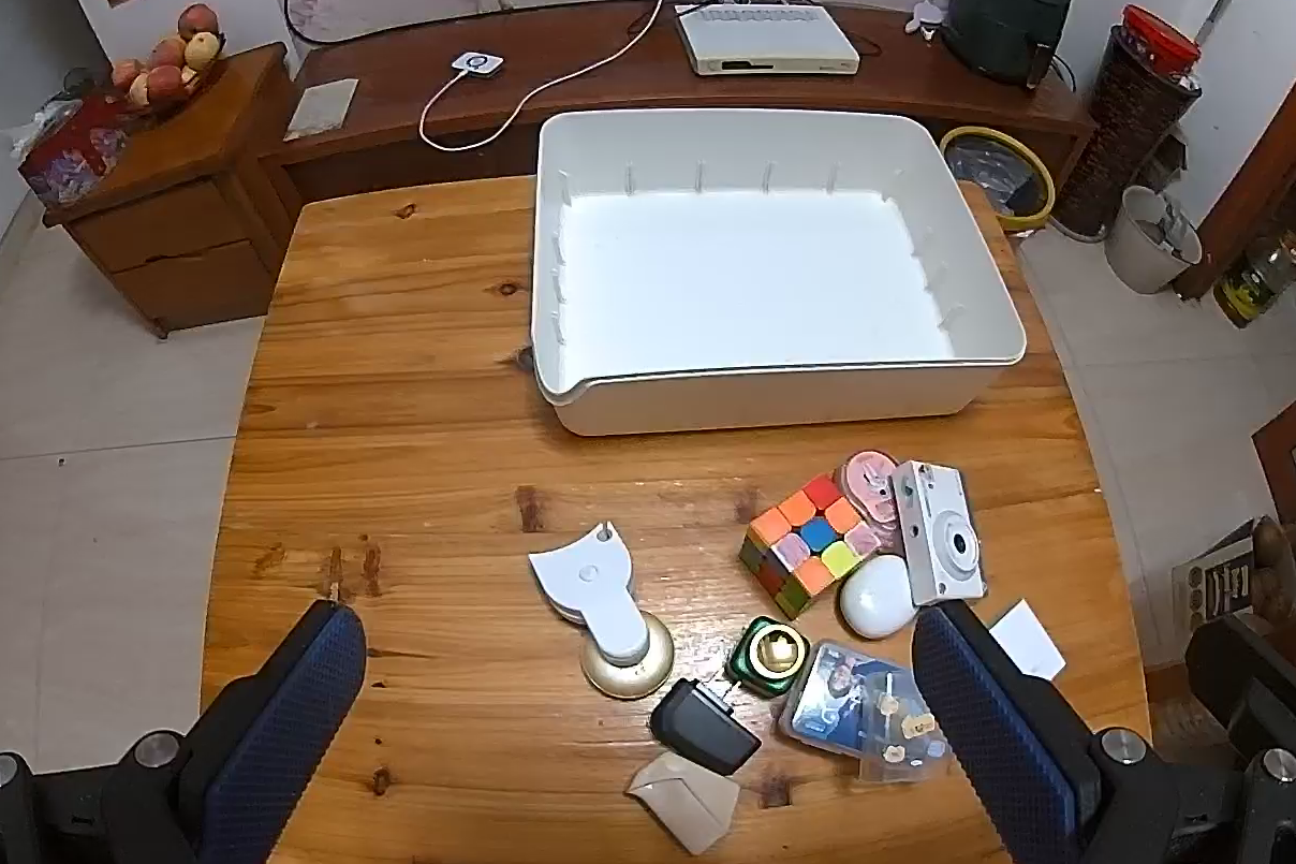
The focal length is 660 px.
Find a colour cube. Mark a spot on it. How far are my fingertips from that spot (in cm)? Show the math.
Where the fingertips would meet: at (631, 590), depth ≈ 13.1 cm
Colour cube: at (800, 545), depth ≈ 32.6 cm
Ahead = object depth − fingertip depth = 32.6 − 13.1 = 19.5 cm
Right of the fingertips ≈ 8.6 cm
Down from the fingertips ≈ 3.0 cm
Total distance = √(ahead² + right² + down²) = √(19.5² + 8.6² + 3.0²) = 21.5 cm
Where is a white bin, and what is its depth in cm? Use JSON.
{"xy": [729, 264], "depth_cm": 47.3}
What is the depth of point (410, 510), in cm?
38.8
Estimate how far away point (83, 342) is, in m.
1.232
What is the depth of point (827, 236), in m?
0.487
